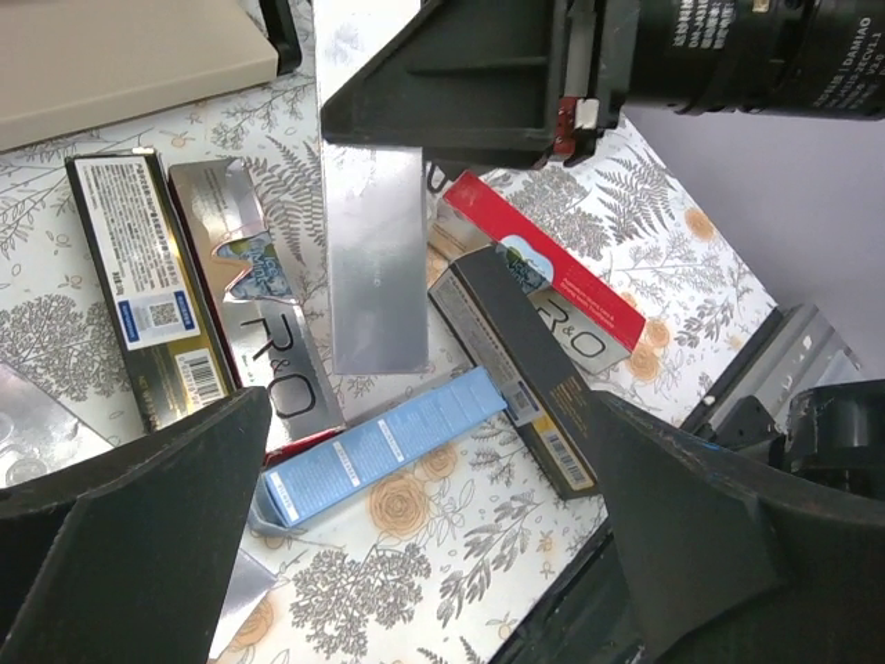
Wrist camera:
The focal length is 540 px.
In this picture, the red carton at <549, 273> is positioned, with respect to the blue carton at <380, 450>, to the right.
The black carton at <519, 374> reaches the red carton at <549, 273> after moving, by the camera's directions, 1.1 inches right, 2.9 inches up and 1.5 inches forward.
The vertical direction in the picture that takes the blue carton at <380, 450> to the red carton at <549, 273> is up.
